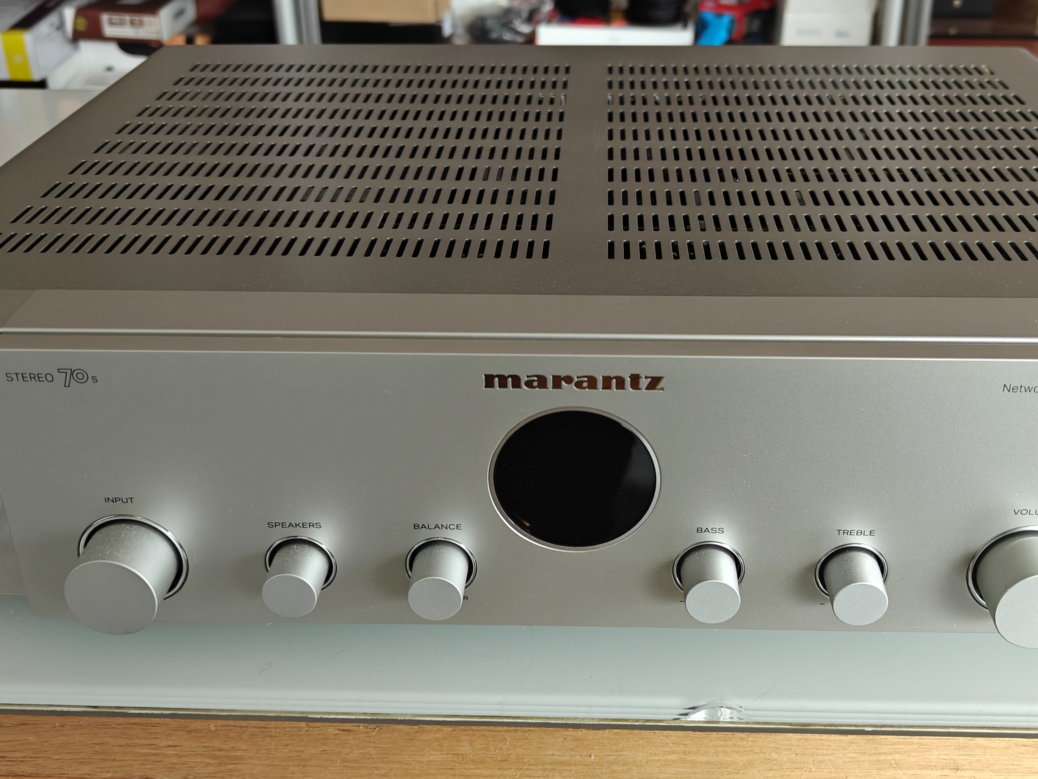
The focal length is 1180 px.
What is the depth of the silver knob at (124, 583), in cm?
33.4
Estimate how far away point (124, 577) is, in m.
0.325
